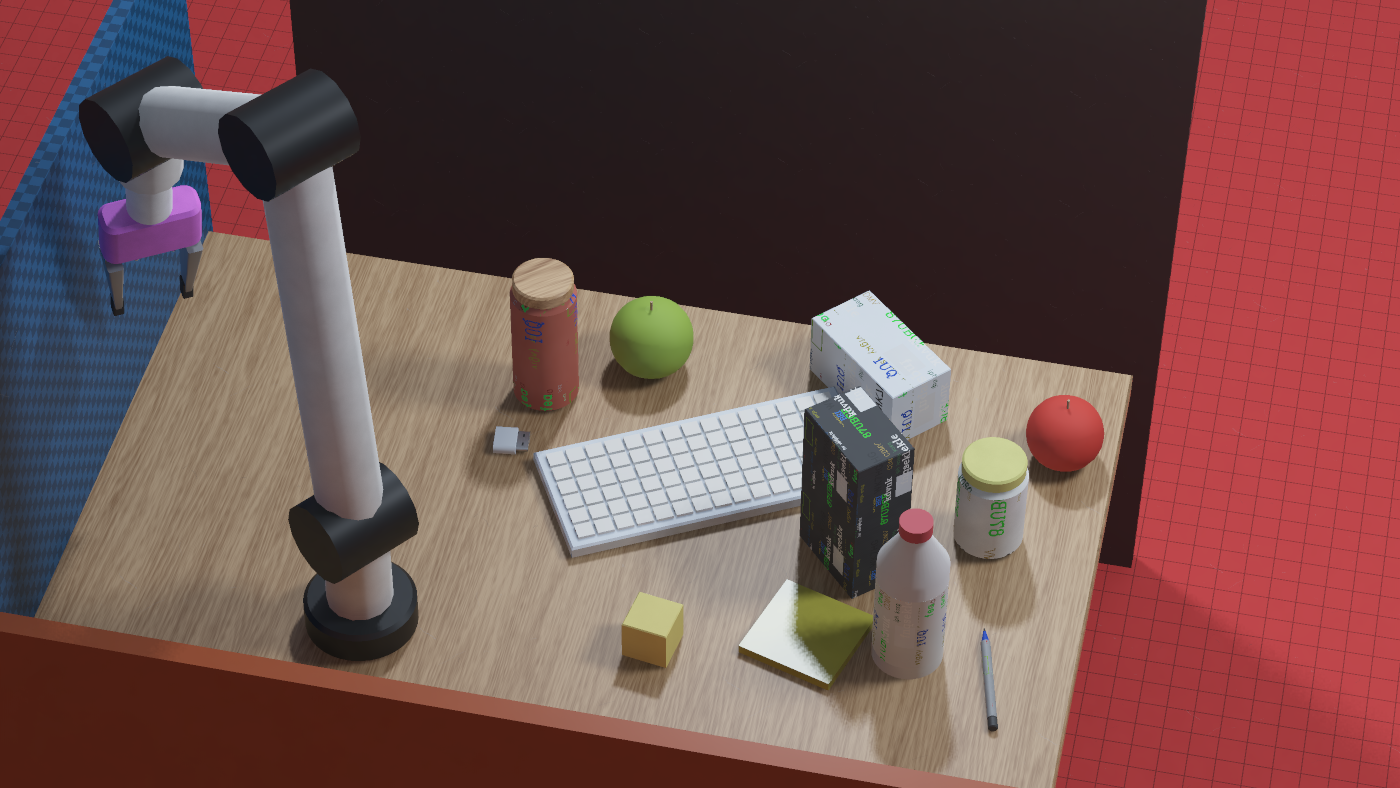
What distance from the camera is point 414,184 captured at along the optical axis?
13.698 feet

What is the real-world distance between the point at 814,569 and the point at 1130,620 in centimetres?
92.6

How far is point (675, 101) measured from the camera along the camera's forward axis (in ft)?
13.142

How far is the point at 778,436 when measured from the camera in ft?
11.702

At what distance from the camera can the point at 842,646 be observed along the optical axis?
11.136 ft

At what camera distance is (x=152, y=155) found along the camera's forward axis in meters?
3.168

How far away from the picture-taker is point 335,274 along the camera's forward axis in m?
3.118

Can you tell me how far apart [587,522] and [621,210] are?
723mm

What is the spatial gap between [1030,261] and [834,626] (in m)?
0.774

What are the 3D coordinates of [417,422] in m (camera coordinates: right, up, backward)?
(-0.270, -0.027, -3.600)

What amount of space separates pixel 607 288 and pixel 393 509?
959mm

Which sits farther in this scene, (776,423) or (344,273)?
(776,423)

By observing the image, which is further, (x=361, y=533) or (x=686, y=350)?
(x=686, y=350)

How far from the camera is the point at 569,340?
3553 mm

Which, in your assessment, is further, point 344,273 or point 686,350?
point 686,350

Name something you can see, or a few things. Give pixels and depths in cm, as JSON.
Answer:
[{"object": "block", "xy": [652, 629], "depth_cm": 336.2}, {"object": "tile", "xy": [807, 634], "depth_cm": 340.4}]

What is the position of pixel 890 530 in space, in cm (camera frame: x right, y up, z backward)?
(17.2, -12.4, -340.8)

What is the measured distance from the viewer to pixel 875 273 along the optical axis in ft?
13.517
